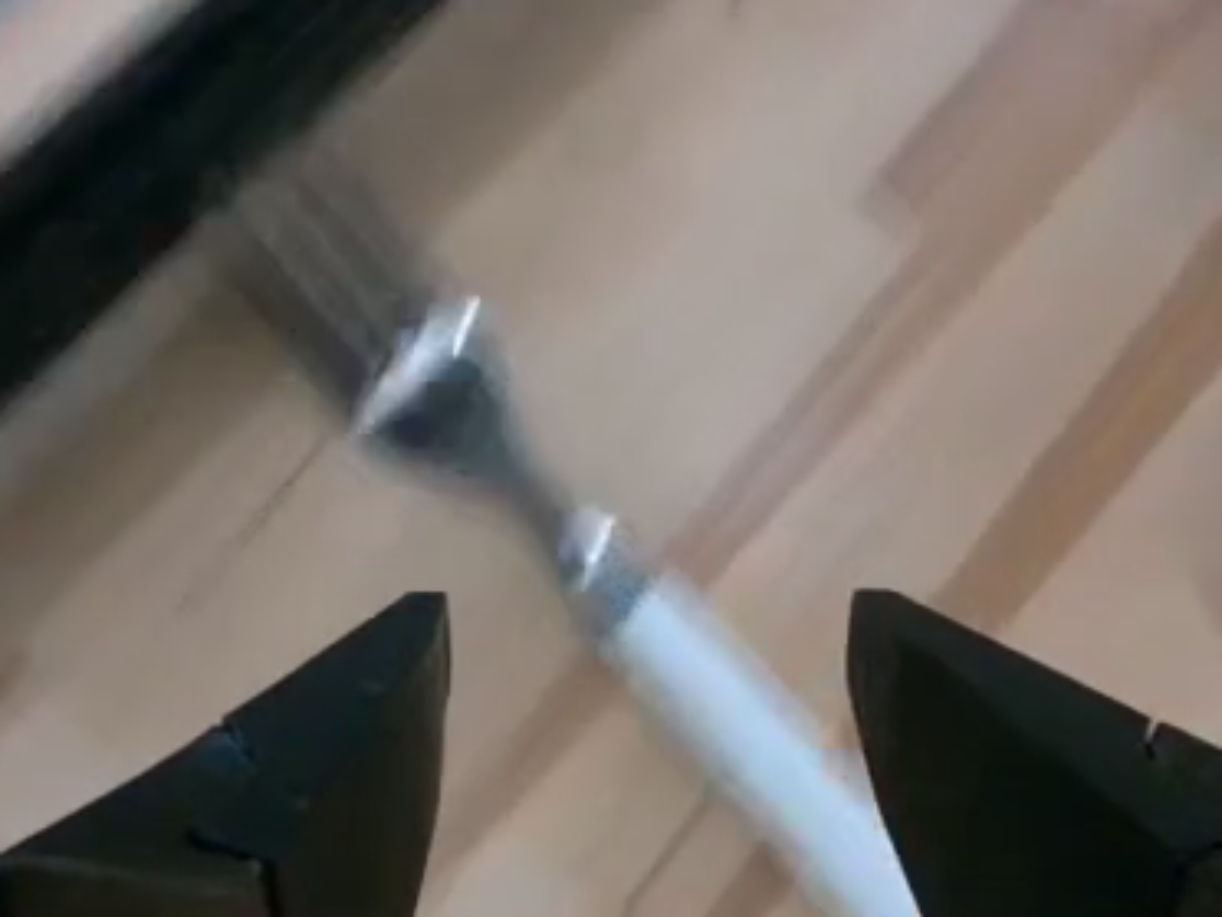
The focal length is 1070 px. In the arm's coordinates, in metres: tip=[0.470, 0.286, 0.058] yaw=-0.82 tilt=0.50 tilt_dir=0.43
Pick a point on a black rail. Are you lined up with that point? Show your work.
Black rail: at (4, 350)
Where the gripper would land: (576, 623)
Offset right in the picture ≈ -0.080 m
Offset up in the picture ≈ 0.038 m
Picture right, in the arm's axes = (cos(yaw), sin(yaw)) = (cos(-0.82), sin(-0.82)) = (0.682, -0.731)
Picture up, in the arm's axes = (-sin(yaw), cos(yaw)) = (0.731, 0.682)
Move = offset right × picture right + offset up × picture up = -0.080 × (0.682, -0.731) + 0.038 × (0.731, 0.682) = (-0.027, 0.084) m
Target = tip + move = (0.470, 0.286) + (-0.027, 0.084) = (0.443, 0.370) m
Length of the move = √((-0.027)² + 0.084²) = 0.088 m
Lined up (within 0.02 m)? 0.088 ≥ 0.02, so no
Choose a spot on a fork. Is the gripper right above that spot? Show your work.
Fork: at (497, 481)
Where the gripper would land: (576, 623)
Offset right in the picture ≈ -0.013 m
Offset up in the picture ≈ 0.021 m
Picture right, in the arm's axes = (cos(yaw), sin(yaw)) = (cos(-0.82), sin(-0.82)) = (0.682, -0.731)
Picture up, in the arm's axes = (-sin(yaw), cos(yaw)) = (0.731, 0.682)
Move = offset right × picture right + offset up × picture up = -0.013 × (0.682, -0.731) + 0.021 × (0.731, 0.682) = (0.006, 0.024) m
Target = tip + move = (0.470, 0.286) + (0.006, 0.024) = (0.476, 0.310) m
Length of the move = √(0.006² + 0.024²) = 0.025 m
Lined up (within 0.02 m)? 0.025 ≥ 0.02, so no
